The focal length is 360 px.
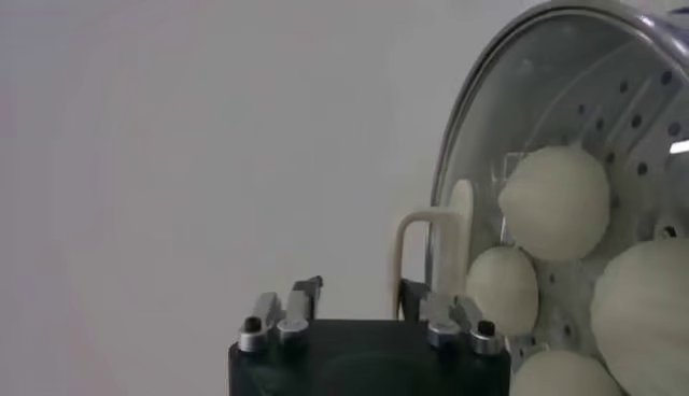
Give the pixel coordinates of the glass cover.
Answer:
(490,129)

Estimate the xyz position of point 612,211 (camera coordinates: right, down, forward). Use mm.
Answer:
(161, 7, 212)

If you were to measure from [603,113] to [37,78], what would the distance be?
68.2 cm

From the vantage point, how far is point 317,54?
0.515m

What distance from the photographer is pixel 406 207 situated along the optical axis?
51.2 cm

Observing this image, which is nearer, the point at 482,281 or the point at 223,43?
the point at 482,281

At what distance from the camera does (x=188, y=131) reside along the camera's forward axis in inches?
20.08

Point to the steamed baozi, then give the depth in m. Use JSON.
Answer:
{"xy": [554, 198], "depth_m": 0.208}

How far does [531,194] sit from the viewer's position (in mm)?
218

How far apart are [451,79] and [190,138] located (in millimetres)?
390

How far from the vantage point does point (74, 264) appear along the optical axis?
0.503 meters

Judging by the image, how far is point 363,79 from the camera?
1.691 ft

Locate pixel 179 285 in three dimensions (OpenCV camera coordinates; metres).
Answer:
(-0.241, 0.124, 0.507)

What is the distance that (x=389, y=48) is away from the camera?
20.39 inches

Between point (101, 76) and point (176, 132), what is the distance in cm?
13.6

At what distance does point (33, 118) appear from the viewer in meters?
0.505

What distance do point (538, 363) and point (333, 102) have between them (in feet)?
1.333

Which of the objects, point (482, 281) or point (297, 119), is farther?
point (297, 119)

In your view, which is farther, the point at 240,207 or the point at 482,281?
the point at 240,207
